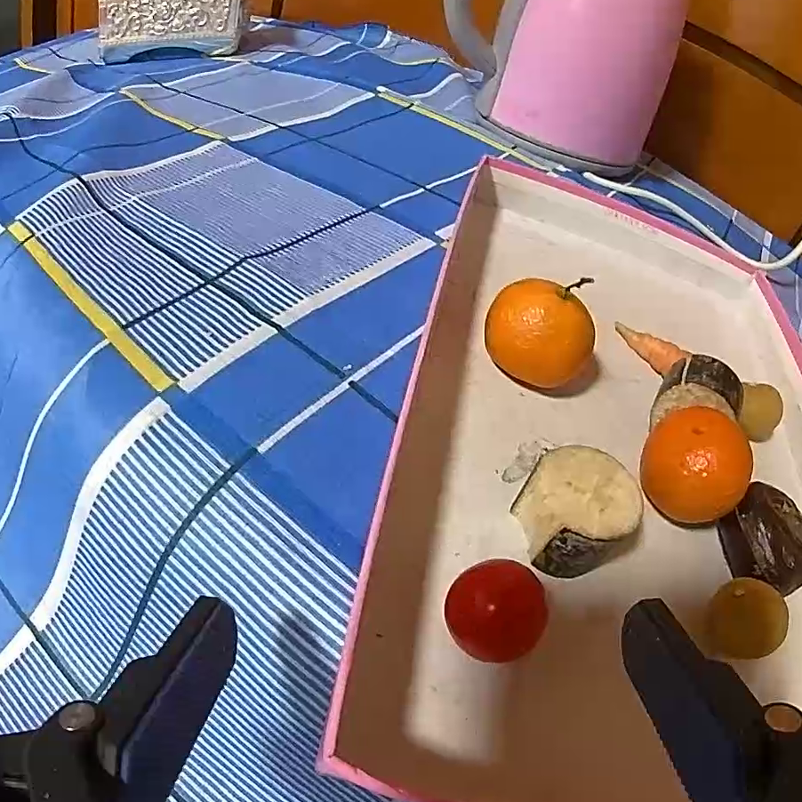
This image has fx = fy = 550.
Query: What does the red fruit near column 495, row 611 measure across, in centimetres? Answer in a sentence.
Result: The true width of the red fruit near column 495, row 611 is 2.5 cm.
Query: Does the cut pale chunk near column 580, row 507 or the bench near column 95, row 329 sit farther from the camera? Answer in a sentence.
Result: Between the cut pale chunk near column 580, row 507 and the bench near column 95, row 329, the more distant from the lens is the bench.
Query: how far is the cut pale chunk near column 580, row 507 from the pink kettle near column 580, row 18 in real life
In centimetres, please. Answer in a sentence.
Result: Measured point to point, the pink kettle near column 580, row 18 and the cut pale chunk near column 580, row 507 are 35.0 cm apart.
